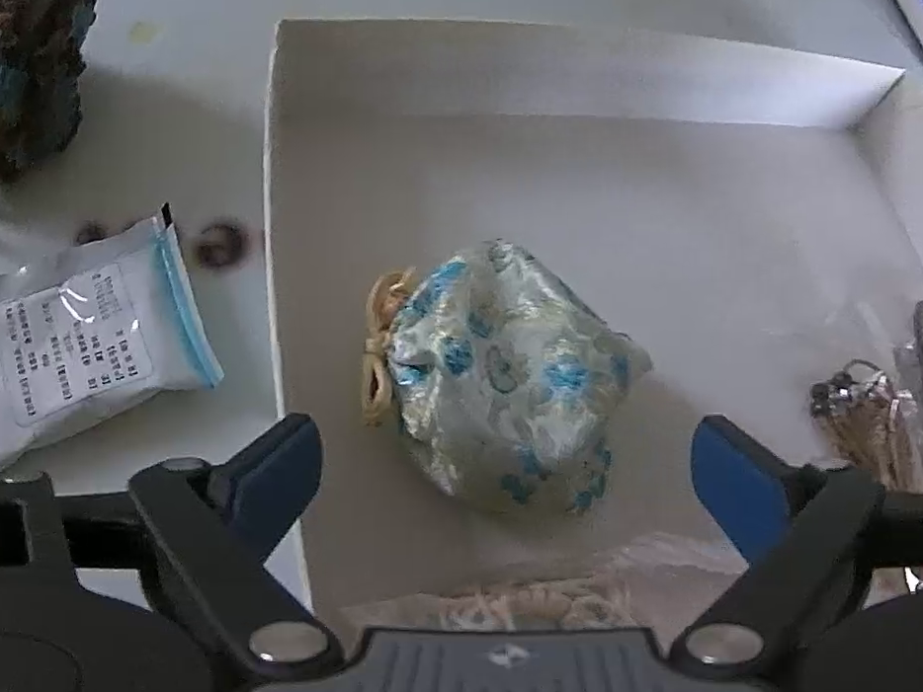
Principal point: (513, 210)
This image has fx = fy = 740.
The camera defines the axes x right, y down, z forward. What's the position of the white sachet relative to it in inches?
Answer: (-5.7, 1.0, 8.2)
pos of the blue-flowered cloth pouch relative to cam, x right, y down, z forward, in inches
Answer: (0.0, 1.3, 7.5)
